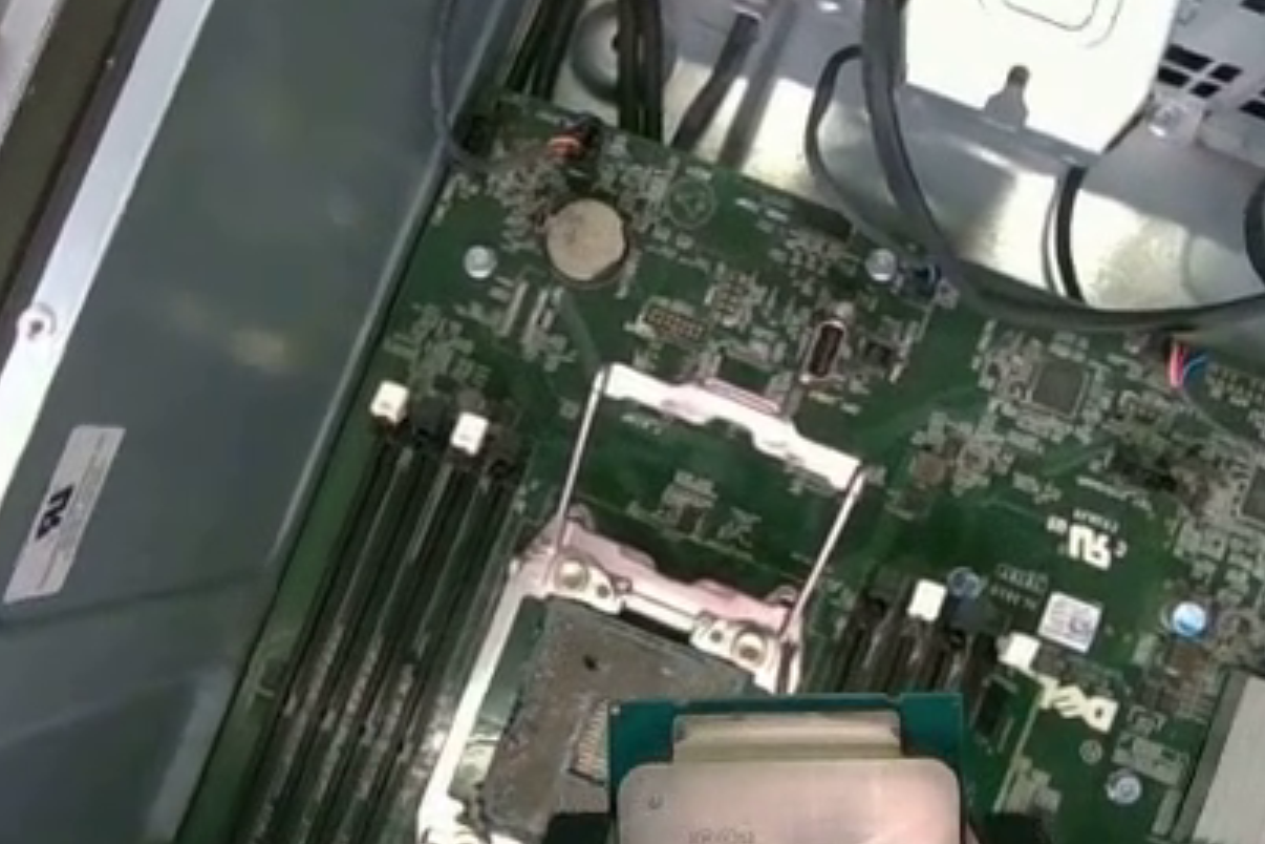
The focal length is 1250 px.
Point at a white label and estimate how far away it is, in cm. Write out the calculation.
Pixel: (61, 521)
Endpoints: (30, 598), (99, 426)
Size in the image = sqrt((99 - 30)^2 + (598 - 426)^2) = 185 px
Physical size: about 3.1 cm
Distance = focal length * physical size / size in the image = 1250 * 3.1 / 185 = 20.9 cm
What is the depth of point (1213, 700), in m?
0.30
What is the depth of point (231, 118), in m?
0.19
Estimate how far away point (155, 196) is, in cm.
17.6
